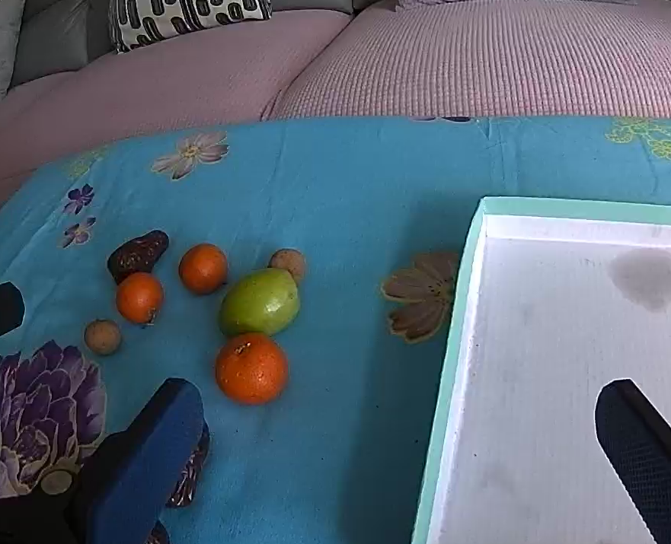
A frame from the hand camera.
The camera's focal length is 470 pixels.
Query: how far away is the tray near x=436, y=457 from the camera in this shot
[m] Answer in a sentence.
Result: The tray near x=436, y=457 is at a depth of 0.178 m.
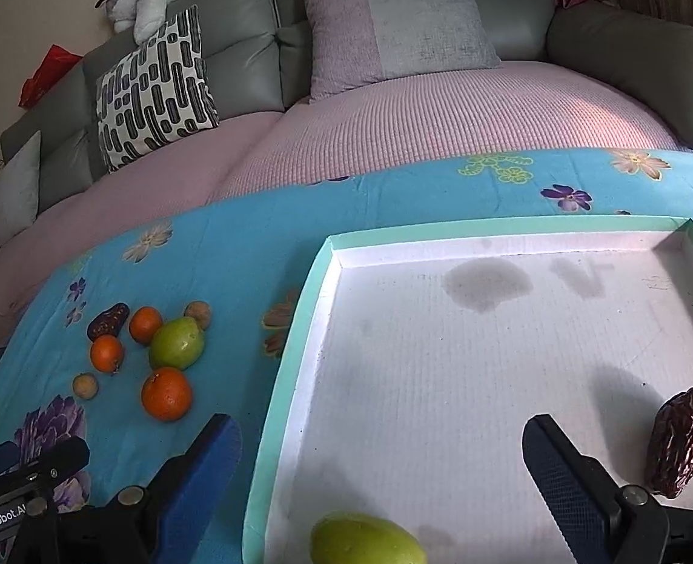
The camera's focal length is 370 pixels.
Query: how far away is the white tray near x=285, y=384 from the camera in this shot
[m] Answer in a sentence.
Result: The white tray near x=285, y=384 is at a depth of 0.201 m.
